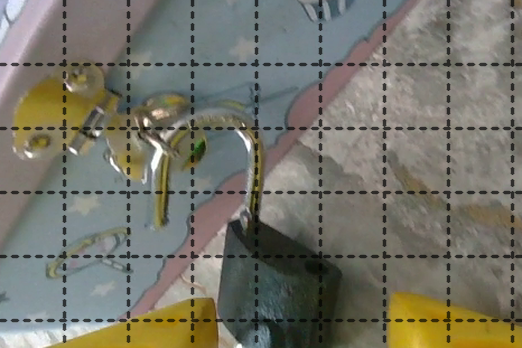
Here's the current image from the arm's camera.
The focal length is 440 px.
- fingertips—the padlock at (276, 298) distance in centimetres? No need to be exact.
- 1 cm
